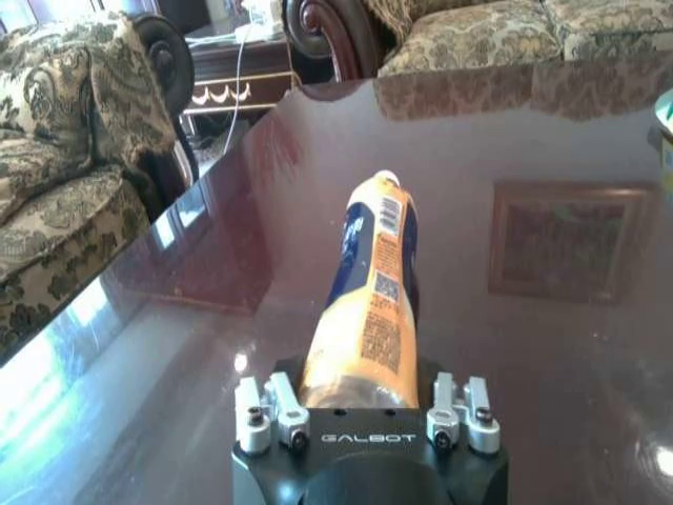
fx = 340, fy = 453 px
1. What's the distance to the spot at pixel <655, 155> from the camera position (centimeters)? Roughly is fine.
39 centimeters.
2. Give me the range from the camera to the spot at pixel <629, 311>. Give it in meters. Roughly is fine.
0.26 meters.
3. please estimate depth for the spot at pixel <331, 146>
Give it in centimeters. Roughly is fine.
56 centimeters.
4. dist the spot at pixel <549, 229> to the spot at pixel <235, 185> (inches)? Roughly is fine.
16 inches.
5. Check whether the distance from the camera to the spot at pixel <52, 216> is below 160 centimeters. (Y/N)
Y.
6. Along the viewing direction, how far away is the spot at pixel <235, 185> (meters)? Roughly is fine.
0.52 meters.
